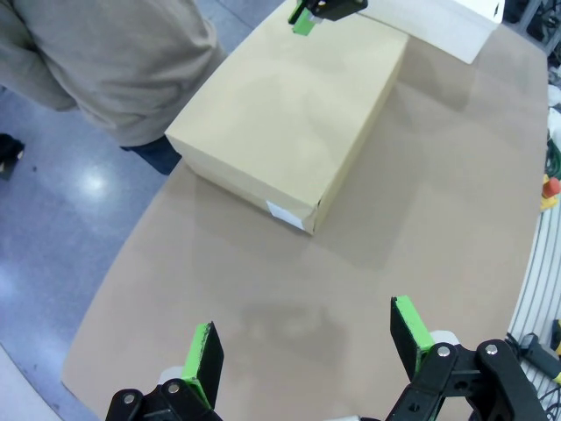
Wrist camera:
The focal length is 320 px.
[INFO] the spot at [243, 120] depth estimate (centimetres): 37
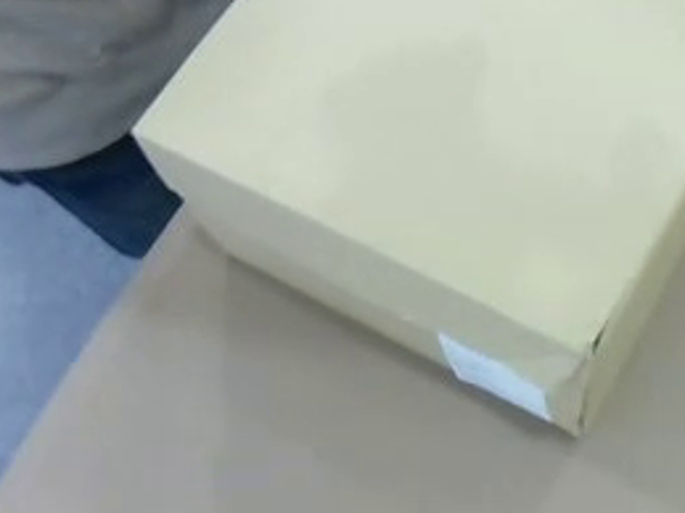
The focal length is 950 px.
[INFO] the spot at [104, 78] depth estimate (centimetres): 61
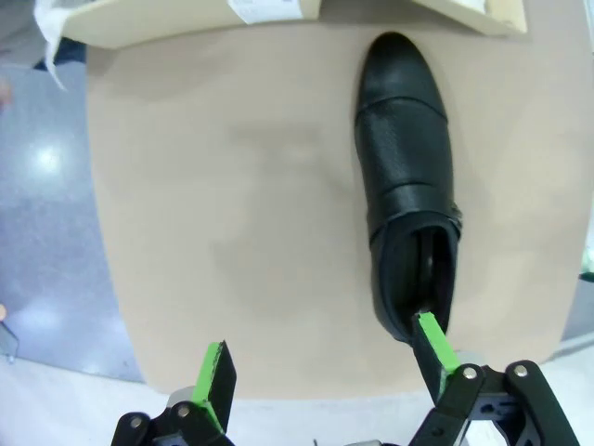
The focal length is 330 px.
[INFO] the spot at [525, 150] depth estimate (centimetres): 30
